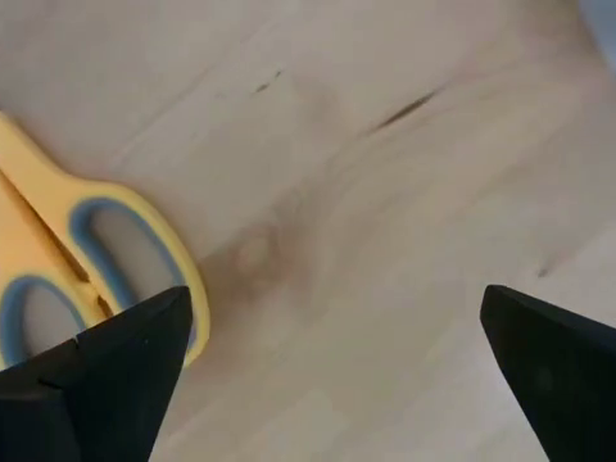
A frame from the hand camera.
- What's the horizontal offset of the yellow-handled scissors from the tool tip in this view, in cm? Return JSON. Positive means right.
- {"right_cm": -9.5}
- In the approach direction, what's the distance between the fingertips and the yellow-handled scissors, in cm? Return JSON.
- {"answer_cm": 3.3}
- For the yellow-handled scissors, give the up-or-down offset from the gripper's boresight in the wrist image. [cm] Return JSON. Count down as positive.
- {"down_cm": -1.9}
